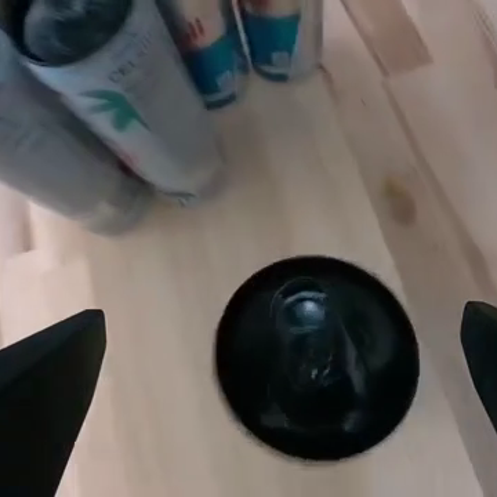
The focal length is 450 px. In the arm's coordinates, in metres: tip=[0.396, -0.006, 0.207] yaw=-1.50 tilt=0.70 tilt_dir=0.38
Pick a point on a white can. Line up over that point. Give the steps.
White can: pixel (126, 89)
Where the gripper would land: (279, 335)
Error right in the picture ≈ -0.062 m
Error up in the picture ≈ 0.105 m
Picture right, in the arm's axes = (cos(yaw), sin(yaw)) = (cos(-1.50), sin(-1.50)) = (0.071, -0.997)
Picture up, in the arm's axes = (-sin(yaw), cos(yaw)) = (0.997, 0.071)
Move = error right × picture right + error up × picture up = -0.062 × (0.071, -0.997) + 0.105 × (0.997, 0.071) = (0.100, 0.069) m
New position = tip + move = (0.396, -0.006) + (0.100, 0.069) = (0.496, 0.063) m
Distance to move = √(0.100² + 0.069²) = 0.121 m
Lined up before moving (within 0.02 m)? 0.121 ≥ 0.02, so no
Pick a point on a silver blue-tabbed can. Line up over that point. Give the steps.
Silver blue-tabbed can: pixel (206, 60)
Where the gripper would land: (279, 335)
Error right in the picture ≈ -0.053 m
Error up in the picture ≈ 0.178 m
Picture right, in the arm's axes = (cos(yaw), sin(yaw)) = (cos(-1.50), sin(-1.50)) = (0.071, -0.997)
Picture up, in the arm's axes = (-sin(yaw), cos(yaw)) = (0.997, 0.071)
Move = error right × picture right + error up × picture up = -0.053 × (0.071, -0.997) + 0.178 × (0.997, 0.071) = (0.174, 0.065) m
New position = tip + move = (0.396, -0.006) + (0.174, 0.065) = (0.570, 0.059) m
Distance to move = √(0.174² + 0.065²) = 0.186 m
Lined up before moving (within 0.02 m)? 0.186 ≥ 0.02, so no
